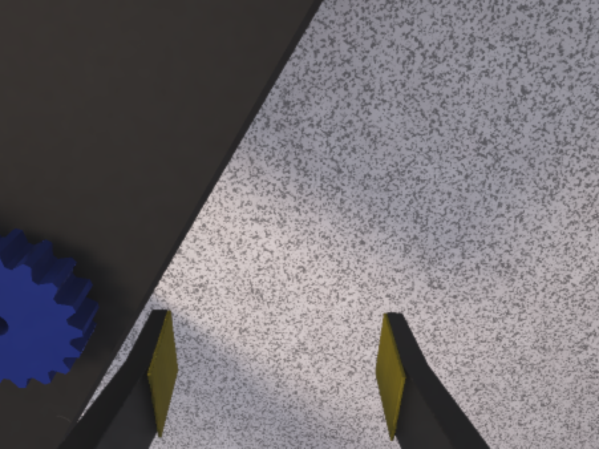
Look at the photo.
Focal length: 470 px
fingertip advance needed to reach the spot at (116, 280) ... 0.017 meters.
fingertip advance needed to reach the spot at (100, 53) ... 0.017 meters.
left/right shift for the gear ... Left 0.073 meters.
